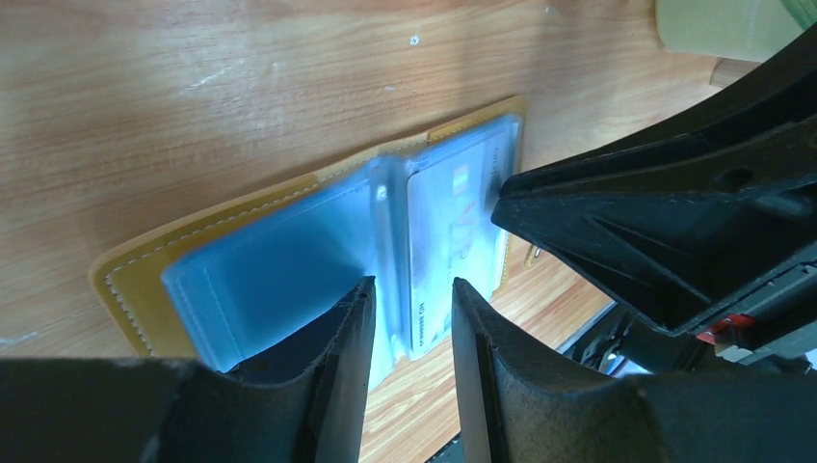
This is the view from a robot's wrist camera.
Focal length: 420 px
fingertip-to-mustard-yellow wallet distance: 66 mm
